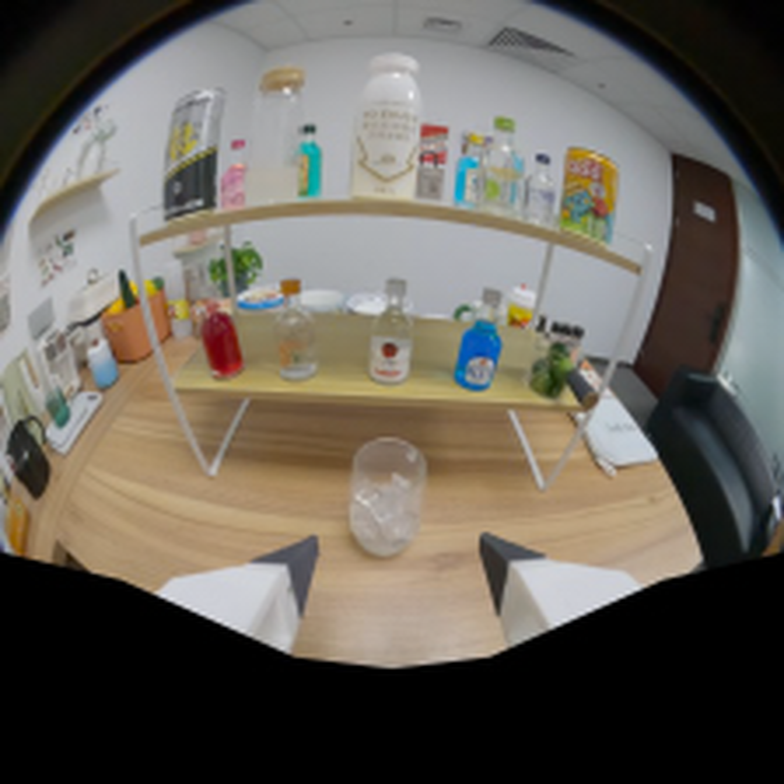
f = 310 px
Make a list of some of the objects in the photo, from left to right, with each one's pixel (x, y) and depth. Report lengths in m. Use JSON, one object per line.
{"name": "red liquid bottle", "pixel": [222, 348], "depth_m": 0.263}
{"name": "small pink bottle", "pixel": [232, 183], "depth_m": 0.252}
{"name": "clear liquor bottle", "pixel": [295, 330], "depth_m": 0.260}
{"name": "small teal bottle", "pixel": [309, 169], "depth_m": 0.255}
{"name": "two-tier shelf rack", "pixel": [341, 376], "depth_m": 0.304}
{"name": "clear glass with ice", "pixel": [386, 502], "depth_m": 0.233}
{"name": "clear liquor bottle", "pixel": [393, 330], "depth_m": 0.263}
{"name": "small teal bottle", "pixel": [467, 173], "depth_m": 0.257}
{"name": "small teal bottle", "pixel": [481, 348], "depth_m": 0.272}
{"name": "clear liquor bottle", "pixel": [502, 183], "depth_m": 0.183}
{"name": "clear liquor bottle", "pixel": [540, 194], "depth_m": 0.263}
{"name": "clear liquor bottle", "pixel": [540, 344], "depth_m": 0.292}
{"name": "yellow snack canister", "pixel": [589, 180], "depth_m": 0.165}

